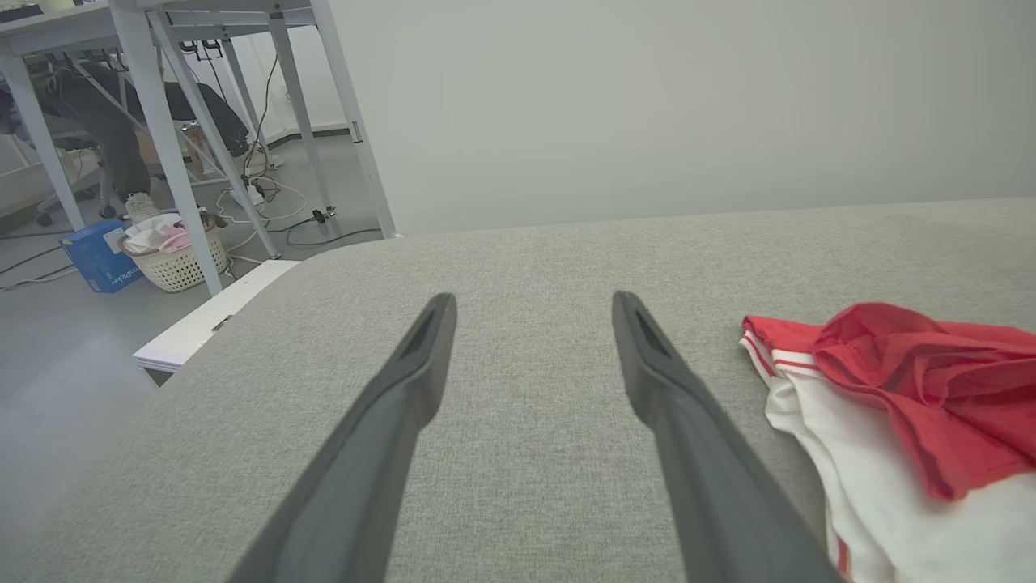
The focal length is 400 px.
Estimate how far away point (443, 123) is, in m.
0.646
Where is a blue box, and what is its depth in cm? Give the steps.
Pixel: (99, 254)
Opposite edges: (89, 226), (116, 292)
Size in the image = √((116 - 89)² + (292 - 226)²) = 71 px
Actual size ≈ 23.5 cm
Depth = focal length · actual size / size in the image = 400 · 23.5 / 71 = 132.4 cm
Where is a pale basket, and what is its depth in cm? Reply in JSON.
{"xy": [175, 261], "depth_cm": 116.6}
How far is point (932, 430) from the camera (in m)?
0.164
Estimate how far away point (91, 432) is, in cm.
80.9
